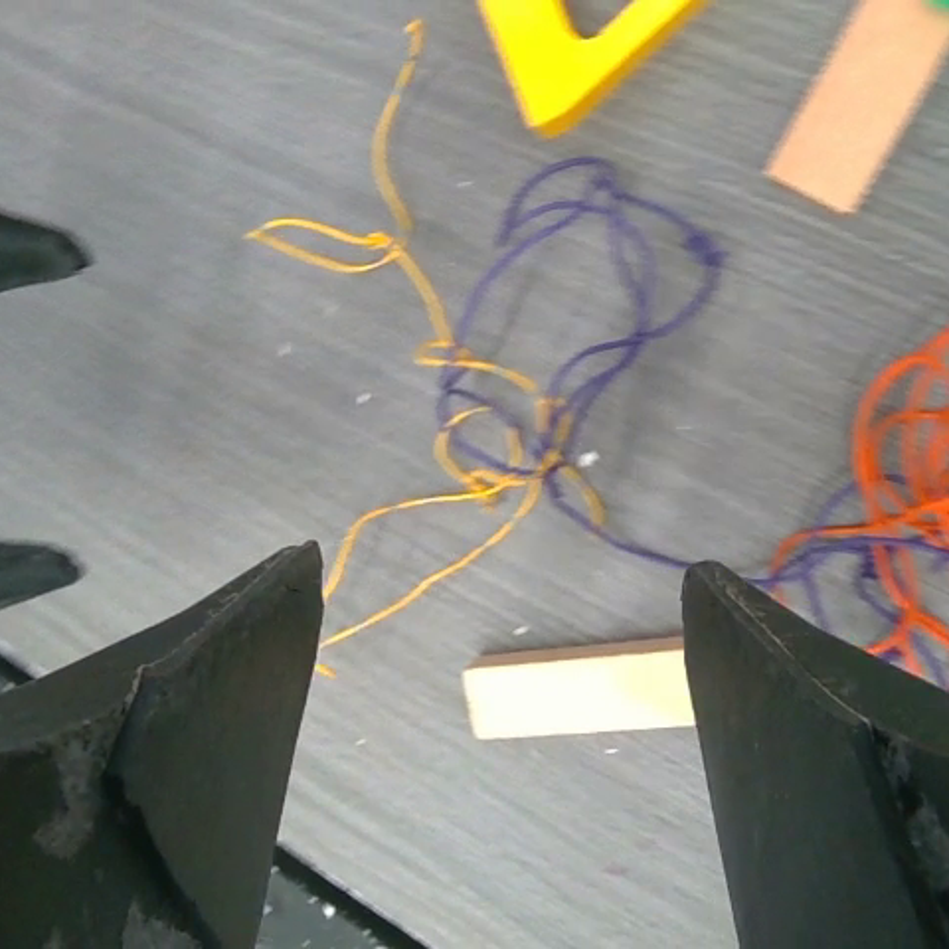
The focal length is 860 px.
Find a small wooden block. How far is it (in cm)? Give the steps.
Location: (582, 690)
Opposite edges: (573, 646), (581, 733)
Apparent size = √((581 - 573)² + (733 - 646)²) = 87 px
Physical size ≈ 2.8 cm
Distance from the camera = focal length × physical size / apparent size = 860 × 2.8 / 87 = 27.7 cm
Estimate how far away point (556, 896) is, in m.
0.296
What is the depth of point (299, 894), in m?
0.327
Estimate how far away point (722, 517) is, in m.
0.262
